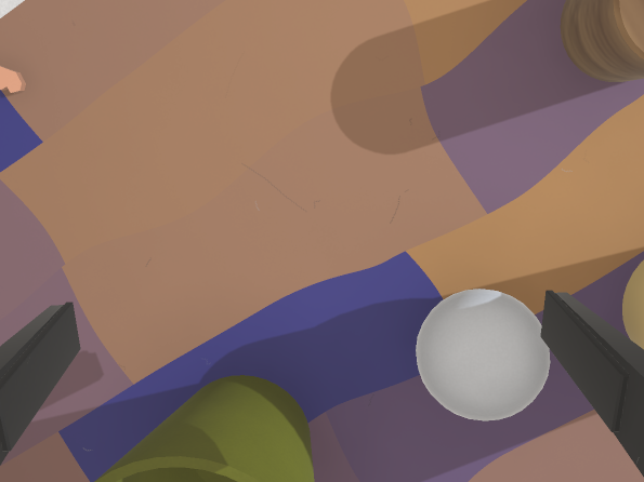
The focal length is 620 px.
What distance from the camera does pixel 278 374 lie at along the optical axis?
0.231 meters

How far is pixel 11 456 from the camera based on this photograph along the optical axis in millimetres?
247

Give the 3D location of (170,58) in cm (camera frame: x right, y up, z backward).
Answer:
(-5.2, 6.3, -21.3)

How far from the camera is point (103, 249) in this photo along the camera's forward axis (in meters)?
0.228

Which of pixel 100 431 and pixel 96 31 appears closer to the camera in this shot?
pixel 96 31

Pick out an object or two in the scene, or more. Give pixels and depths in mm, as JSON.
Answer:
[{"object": "cylinder", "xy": [619, 28], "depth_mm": 157}, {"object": "ball", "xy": [483, 355], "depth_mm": 182}, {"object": "cup", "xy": [223, 441], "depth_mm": 168}]

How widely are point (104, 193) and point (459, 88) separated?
0.130m

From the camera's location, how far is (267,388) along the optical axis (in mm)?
224

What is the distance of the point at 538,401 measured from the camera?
0.226 m

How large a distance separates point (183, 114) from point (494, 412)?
142 millimetres

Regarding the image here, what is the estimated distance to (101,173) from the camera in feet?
0.729

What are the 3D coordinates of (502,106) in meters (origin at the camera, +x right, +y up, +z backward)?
(0.061, 0.045, -0.207)

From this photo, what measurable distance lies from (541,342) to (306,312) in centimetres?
8.2

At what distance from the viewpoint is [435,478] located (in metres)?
0.234

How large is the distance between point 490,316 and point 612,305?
60 millimetres

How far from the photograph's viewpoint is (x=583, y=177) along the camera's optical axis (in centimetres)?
21.0

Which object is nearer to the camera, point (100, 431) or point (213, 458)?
point (213, 458)
